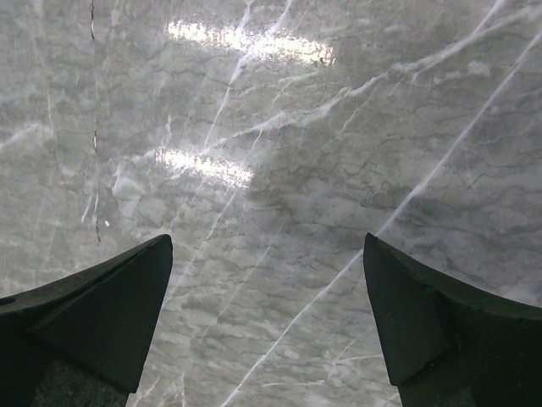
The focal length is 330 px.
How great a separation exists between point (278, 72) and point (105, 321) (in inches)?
5.07

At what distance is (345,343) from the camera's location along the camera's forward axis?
0.199 m

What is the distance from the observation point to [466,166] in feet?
0.492

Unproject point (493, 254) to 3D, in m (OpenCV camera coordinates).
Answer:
(0.103, 0.025, 0.158)

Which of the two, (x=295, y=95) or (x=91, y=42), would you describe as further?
(x=91, y=42)

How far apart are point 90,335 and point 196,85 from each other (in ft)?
0.436

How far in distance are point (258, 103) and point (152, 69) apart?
0.211 feet

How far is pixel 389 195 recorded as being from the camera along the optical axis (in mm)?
164

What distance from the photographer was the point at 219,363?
0.774 feet

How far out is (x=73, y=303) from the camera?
0.079m

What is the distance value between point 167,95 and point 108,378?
0.142 m

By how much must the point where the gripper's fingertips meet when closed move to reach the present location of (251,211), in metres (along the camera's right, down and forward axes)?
(-0.009, -0.013, 0.041)

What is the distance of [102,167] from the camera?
0.214m

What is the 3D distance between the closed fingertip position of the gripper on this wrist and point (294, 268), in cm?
5.1

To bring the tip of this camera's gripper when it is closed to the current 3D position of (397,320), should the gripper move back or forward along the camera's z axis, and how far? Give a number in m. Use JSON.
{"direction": "back", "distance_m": 0.044}

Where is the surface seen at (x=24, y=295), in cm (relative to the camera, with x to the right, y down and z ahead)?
(-6.4, 2.4, 8.3)

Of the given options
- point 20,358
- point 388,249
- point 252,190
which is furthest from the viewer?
point 252,190

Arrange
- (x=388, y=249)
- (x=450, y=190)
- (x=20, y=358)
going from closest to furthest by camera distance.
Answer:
(x=20, y=358) → (x=388, y=249) → (x=450, y=190)

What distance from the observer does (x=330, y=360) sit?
0.206 metres

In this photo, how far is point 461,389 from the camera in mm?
71

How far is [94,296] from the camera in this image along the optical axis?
0.287 feet

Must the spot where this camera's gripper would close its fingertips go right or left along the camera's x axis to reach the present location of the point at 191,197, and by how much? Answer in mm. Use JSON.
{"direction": "left", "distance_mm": 46}

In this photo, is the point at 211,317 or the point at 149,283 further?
the point at 211,317

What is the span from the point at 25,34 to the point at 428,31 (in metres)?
0.227

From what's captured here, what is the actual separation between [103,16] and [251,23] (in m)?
0.087

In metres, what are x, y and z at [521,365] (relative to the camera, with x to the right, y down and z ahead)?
(0.041, 0.028, 0.055)

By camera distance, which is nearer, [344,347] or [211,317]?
[344,347]
